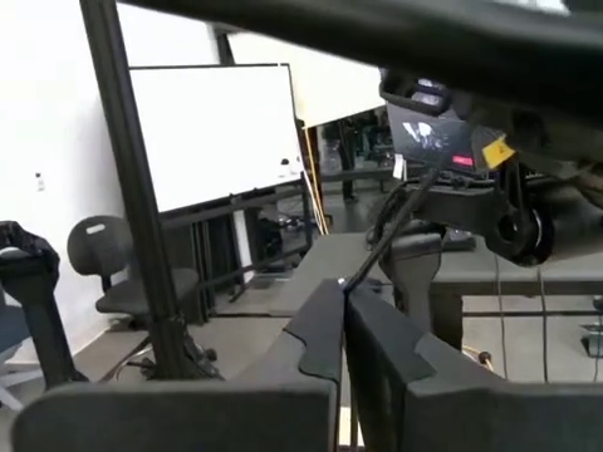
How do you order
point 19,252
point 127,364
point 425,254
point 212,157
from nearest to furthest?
1. point 425,254
2. point 19,252
3. point 127,364
4. point 212,157

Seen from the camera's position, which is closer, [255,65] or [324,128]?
[255,65]

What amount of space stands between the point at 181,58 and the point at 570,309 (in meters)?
3.080

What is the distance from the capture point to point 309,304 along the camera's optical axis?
88mm

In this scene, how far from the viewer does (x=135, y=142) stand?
1.818ft

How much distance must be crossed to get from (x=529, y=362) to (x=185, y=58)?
9.571ft

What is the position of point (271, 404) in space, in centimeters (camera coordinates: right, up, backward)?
(-0.2, -1.5, -3.4)

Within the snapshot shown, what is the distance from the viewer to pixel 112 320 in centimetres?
291.4

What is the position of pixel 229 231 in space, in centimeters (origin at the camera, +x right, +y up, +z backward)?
(-55.0, -4.4, -311.8)

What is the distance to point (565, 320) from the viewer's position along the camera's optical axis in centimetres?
236.8

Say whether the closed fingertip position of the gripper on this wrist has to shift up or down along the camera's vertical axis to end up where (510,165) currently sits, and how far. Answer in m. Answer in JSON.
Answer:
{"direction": "up", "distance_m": 0.059}

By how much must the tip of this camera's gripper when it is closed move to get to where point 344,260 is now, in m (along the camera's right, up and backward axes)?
(0.115, -0.082, -1.078)

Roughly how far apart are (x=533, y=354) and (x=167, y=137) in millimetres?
2447

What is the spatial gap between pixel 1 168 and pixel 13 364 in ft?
3.690

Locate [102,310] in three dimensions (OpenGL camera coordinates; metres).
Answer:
(-0.911, -0.389, -1.860)

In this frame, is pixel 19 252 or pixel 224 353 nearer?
pixel 19 252

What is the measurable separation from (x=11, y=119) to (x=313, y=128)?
206.8cm

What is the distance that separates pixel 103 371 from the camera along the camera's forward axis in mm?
2401

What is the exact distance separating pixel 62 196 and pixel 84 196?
14.6 centimetres

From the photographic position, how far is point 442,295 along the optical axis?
85.2cm

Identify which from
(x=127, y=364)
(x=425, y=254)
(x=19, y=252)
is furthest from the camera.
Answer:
(x=127, y=364)

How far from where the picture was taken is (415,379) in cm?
5.8

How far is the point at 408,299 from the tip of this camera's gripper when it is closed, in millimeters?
439

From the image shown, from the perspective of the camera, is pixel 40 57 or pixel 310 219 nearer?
pixel 40 57

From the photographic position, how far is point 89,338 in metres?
2.741

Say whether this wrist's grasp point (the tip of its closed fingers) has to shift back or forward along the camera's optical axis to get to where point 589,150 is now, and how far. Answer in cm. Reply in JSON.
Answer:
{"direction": "forward", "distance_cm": 4.5}

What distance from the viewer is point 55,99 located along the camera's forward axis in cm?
257.4
